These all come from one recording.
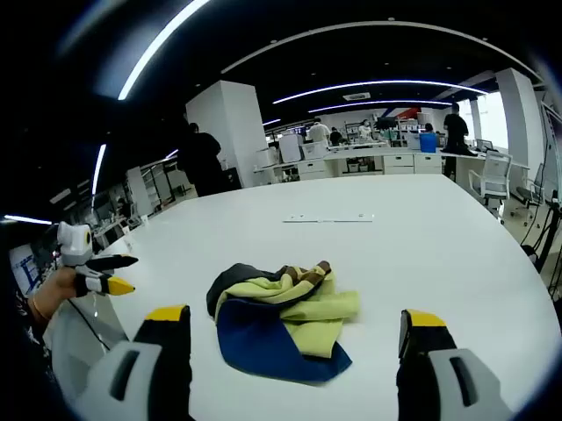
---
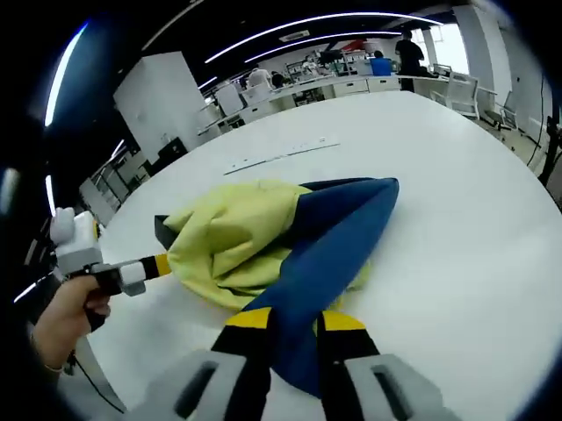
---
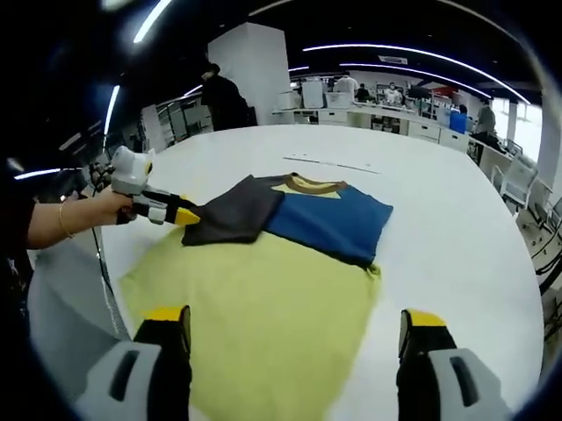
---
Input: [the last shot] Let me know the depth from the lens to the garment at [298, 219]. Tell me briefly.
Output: Roughly 293 mm.
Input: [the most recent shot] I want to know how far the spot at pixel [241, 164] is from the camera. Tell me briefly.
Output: Around 559 mm.
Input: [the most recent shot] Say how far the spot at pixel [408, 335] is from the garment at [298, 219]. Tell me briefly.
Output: Straight line: 240 mm.
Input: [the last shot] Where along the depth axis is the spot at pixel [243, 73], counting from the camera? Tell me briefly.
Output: 2122 mm, roughly.
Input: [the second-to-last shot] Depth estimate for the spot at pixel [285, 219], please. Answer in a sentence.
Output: It's 175 mm away.
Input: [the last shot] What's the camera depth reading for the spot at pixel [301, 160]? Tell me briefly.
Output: Approximately 522 mm.
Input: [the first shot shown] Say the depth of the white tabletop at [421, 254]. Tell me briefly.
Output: Estimated at 316 mm.
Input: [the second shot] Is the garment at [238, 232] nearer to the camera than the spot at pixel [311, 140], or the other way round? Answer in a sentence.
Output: The garment at [238, 232] is nearer the lens.
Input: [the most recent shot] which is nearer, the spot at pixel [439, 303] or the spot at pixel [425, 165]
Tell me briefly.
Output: The spot at pixel [439, 303], it seems.
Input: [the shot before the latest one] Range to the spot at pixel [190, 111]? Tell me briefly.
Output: 2193 mm or so.
